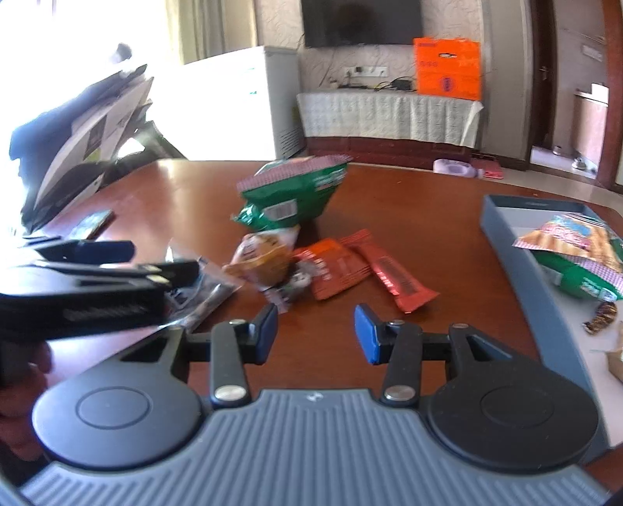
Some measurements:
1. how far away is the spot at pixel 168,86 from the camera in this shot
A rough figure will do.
about 75 inches
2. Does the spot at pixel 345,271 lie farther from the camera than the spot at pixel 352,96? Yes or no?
no
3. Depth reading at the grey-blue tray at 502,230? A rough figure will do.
about 10 inches
